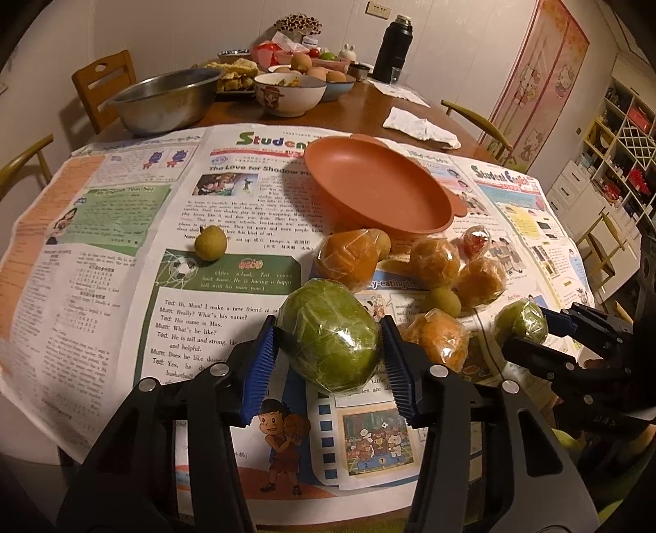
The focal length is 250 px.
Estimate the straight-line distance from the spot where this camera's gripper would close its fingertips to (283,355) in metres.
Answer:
0.031

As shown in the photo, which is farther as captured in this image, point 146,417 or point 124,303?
point 124,303

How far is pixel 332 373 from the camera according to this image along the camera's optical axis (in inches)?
3.67

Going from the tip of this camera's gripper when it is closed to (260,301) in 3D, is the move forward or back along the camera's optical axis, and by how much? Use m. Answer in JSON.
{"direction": "forward", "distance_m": 0.023}

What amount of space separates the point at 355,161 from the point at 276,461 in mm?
273

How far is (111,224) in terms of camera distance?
0.161m

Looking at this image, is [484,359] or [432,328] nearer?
[432,328]

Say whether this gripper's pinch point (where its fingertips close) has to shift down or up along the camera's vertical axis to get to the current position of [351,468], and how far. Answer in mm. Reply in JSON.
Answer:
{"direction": "down", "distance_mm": 72}

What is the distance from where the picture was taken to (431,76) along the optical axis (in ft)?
3.386

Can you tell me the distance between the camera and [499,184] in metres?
0.360

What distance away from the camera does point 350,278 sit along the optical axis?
145 mm

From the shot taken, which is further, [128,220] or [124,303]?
[128,220]

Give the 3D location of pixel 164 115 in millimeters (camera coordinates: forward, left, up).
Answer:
(232, 208, 188)

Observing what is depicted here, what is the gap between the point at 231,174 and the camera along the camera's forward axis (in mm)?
222

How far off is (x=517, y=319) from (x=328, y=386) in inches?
4.84

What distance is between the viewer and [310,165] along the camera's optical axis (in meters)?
0.219

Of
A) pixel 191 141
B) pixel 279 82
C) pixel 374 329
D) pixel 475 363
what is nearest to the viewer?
pixel 374 329

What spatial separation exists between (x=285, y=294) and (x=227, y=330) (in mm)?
44

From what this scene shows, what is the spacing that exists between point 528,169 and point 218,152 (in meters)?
2.632

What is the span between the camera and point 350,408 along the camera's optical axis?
12.2 cm

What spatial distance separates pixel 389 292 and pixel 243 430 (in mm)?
130

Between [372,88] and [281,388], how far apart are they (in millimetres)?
764

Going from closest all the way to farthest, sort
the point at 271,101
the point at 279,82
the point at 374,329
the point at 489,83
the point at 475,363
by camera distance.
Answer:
the point at 374,329 → the point at 475,363 → the point at 271,101 → the point at 279,82 → the point at 489,83

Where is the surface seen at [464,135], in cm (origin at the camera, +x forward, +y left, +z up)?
(51.9, -35.0, 32.5)

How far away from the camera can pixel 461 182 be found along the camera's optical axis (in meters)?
0.320

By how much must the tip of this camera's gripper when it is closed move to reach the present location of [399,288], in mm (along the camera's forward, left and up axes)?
(48, -53, 16)

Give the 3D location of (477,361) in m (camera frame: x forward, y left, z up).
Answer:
(0.150, -0.108, -0.072)
